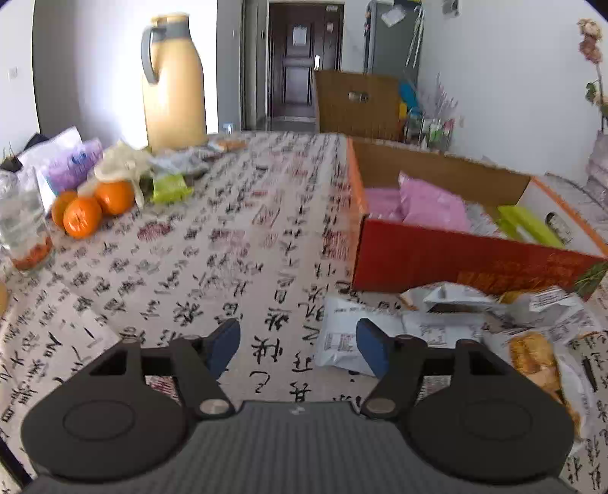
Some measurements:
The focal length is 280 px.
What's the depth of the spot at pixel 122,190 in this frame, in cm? 30.6 cm
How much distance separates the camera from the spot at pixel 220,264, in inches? 9.9 in
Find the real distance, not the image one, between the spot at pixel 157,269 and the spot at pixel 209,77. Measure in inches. 104.6 in
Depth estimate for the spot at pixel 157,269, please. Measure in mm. 241 mm
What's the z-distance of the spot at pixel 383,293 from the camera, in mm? 229 mm
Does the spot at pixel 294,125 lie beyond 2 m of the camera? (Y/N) Y
